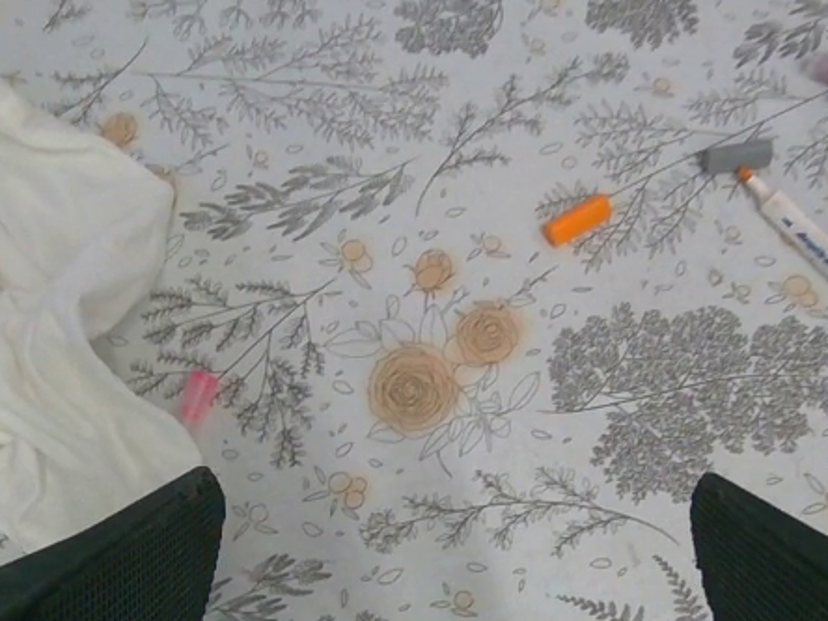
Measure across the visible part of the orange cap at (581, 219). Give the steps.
Physical size ≈ 3.3 cm
Edges: (548, 238), (611, 202)
Size in pixels = √((611 - 548)² + (238 - 202)²) = 73 px
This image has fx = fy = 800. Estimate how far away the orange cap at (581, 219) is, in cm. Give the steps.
Depth = focal length × physical size / size in pixels = 800 × 3.3 / 73 = 36.2 cm
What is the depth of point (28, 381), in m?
0.297
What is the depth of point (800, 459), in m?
0.341
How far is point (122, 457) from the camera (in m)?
0.310
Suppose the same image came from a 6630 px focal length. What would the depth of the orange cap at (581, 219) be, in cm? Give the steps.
Depth = focal length × physical size / size in pixels = 6630 × 3.3 / 73 = 299.7 cm
